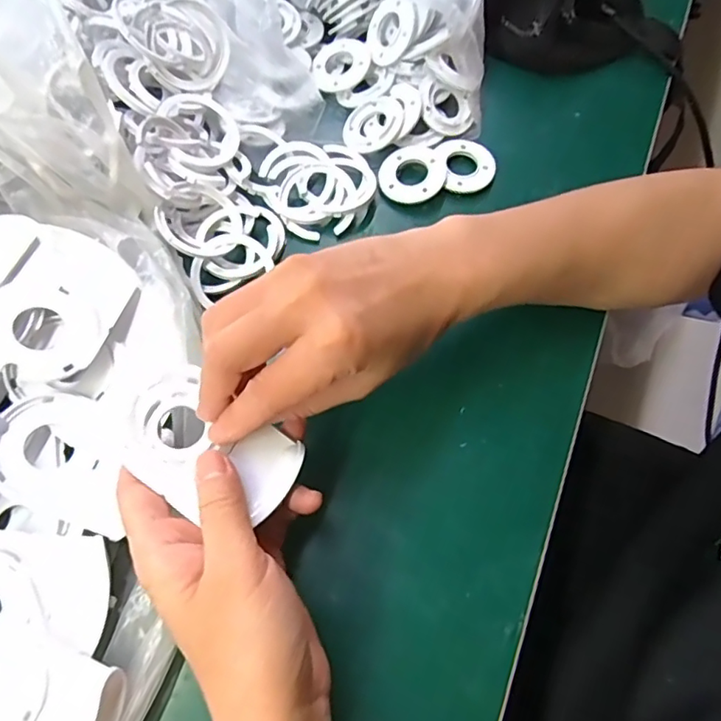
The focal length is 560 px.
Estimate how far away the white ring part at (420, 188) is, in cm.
38.0
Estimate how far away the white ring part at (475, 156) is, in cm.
38.8
